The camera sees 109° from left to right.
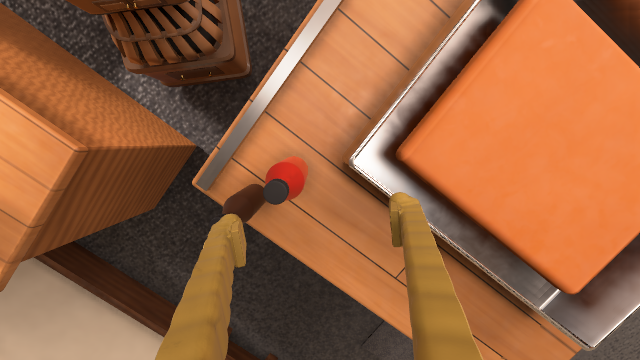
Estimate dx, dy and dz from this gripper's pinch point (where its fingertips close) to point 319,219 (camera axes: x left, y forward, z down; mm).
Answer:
(-2, 365, 60)

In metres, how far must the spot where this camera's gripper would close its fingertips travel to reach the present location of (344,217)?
0.375

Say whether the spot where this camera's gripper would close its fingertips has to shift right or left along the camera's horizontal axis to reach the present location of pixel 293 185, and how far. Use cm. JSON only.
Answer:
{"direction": "left", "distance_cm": 3.9}

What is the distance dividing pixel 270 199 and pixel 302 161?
0.220 metres

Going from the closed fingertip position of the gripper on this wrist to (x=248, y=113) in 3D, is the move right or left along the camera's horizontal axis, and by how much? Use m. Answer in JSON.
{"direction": "left", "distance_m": 0.162}

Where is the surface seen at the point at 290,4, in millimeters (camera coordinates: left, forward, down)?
(169, 1325, -1005)

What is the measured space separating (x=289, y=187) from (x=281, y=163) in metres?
0.059

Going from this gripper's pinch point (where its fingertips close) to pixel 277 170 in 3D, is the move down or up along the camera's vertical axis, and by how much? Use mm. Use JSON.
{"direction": "up", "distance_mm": 58}

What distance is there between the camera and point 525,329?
0.653 m

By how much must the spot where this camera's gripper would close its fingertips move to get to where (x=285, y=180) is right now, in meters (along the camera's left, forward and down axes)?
(0.050, 0.125, -0.041)

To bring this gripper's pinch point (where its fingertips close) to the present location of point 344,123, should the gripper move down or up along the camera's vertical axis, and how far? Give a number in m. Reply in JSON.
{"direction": "up", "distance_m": 0.178}

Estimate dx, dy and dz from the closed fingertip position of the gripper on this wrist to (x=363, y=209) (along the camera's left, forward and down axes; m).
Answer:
(-0.115, 0.362, 0.034)

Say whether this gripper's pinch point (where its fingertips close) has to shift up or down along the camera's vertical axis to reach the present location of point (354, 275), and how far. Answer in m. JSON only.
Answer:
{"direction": "down", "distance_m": 0.215}

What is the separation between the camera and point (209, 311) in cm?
9.9

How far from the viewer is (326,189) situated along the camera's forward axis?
22.94 inches

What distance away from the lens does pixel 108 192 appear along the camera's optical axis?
0.961 m

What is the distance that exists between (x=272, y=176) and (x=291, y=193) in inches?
1.62

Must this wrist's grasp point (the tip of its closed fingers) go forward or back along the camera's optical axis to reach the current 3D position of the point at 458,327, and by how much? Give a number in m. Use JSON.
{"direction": "back", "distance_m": 0.155}

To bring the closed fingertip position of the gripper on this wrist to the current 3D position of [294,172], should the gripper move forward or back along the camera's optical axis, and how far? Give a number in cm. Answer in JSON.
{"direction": "forward", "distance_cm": 15.7}

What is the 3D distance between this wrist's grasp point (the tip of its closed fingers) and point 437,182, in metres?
0.356
